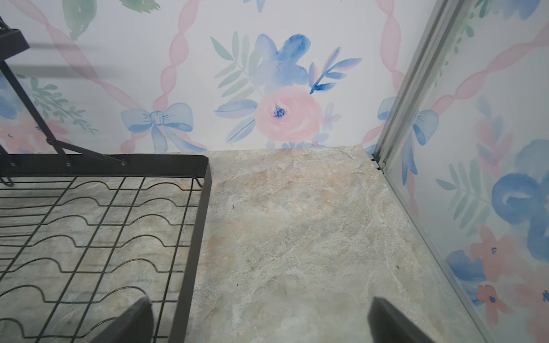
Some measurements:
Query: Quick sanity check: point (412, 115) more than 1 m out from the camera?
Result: No
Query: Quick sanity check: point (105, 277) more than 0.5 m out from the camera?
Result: No
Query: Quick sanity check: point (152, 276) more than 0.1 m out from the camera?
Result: Yes
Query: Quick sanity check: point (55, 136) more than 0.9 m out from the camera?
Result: No
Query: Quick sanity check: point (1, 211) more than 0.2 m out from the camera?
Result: Yes
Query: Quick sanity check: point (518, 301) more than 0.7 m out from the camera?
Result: No
